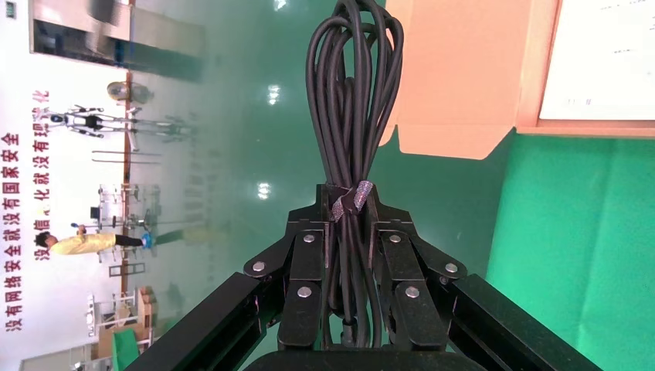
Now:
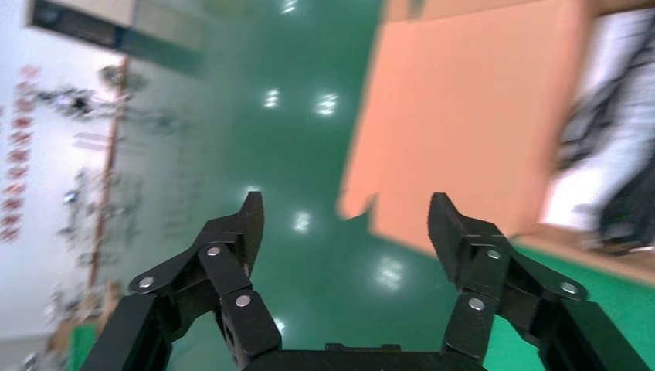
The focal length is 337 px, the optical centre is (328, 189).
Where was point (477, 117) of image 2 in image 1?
[477, 42]
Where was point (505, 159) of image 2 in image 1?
[503, 70]
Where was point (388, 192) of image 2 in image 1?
[410, 121]
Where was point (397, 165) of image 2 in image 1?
[415, 98]
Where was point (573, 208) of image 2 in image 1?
[561, 100]
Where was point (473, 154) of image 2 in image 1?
[477, 73]
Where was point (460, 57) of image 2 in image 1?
out of view
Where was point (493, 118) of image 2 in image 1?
[489, 40]
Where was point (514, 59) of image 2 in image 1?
out of view
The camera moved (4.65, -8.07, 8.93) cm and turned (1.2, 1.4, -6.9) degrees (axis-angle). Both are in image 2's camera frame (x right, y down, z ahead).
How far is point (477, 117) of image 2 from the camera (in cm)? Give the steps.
In image 1: (477, 42)
Lens distortion: small
With the camera's turn undone = (477, 42) rotated by (-1.2, -1.4, 6.9) degrees = (482, 70)
Parallax in y = 70 − 117 = -47 px
Pixels from centre = 70 − 189 = -119 px
Depth = (focal length × move down − pixels from centre × move ahead) ÷ parallax = (337 × (-8.07) − (-119) × 8.93) ÷ (-47) = (-2719.59 − (-1062.67)) ÷ (-47) = -1656.92 ÷ (-47) = 35.3 cm
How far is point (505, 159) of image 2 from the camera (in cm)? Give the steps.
In image 1: (503, 70)
Lens distortion: small
With the camera's turn undone = (503, 70) rotated by (-1.2, -1.4, 6.9) degrees = (504, 100)
Parallax in y = 100 − 159 = -59 px
Pixels from centre = 100 − 189 = -89 px
Depth = (focal length × move down − pixels from centre × move ahead) ÷ parallax = (337 × (-8.07) − (-89) × 8.93) ÷ (-59) = (-2719.59 − (-794.77)) ÷ (-59) = -1924.82 ÷ (-59) = 32.6 cm
